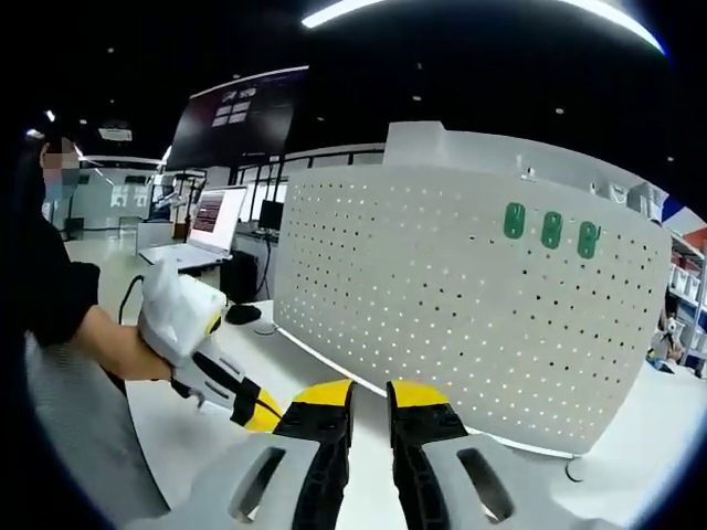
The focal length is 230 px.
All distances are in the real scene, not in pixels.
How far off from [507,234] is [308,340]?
1.333ft

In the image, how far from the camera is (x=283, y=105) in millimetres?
542

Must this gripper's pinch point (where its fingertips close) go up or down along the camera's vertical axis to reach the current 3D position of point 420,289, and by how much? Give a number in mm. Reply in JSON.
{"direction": "up", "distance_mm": 29}

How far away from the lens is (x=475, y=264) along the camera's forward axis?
274 millimetres

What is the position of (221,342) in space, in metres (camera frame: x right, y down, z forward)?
(-0.298, 0.149, 0.402)

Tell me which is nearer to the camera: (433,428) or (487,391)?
(433,428)

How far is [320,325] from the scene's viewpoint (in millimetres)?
437

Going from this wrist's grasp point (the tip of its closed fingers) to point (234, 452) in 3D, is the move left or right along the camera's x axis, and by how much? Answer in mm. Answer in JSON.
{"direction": "left", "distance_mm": 47}

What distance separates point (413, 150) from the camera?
2.662 m

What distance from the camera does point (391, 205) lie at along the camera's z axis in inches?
13.29

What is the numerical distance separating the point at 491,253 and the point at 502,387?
0.184m

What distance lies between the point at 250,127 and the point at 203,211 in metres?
0.403

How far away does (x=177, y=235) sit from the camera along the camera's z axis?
361.2 centimetres

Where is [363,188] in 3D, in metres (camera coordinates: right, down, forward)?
(-0.002, -0.134, 0.364)

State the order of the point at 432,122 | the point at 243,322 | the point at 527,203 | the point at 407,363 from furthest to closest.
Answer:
1. the point at 432,122
2. the point at 243,322
3. the point at 407,363
4. the point at 527,203

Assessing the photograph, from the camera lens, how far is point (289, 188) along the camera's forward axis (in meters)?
0.478

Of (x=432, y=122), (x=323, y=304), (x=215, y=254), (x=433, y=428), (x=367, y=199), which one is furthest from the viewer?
(x=432, y=122)

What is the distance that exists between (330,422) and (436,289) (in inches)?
10.44

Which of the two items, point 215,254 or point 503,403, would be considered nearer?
point 503,403

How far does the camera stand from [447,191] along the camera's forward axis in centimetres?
28.7

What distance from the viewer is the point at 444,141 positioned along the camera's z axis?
254.3cm

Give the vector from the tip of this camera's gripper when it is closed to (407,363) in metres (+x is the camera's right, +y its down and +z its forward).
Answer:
(0.052, 0.087, 0.208)

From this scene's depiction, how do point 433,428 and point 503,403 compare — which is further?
point 503,403

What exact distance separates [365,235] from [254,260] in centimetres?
251.1

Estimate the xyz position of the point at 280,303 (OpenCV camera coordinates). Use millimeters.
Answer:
(-197, 75, 512)

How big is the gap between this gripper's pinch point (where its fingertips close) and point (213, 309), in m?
0.142

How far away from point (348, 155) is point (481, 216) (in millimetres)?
4293
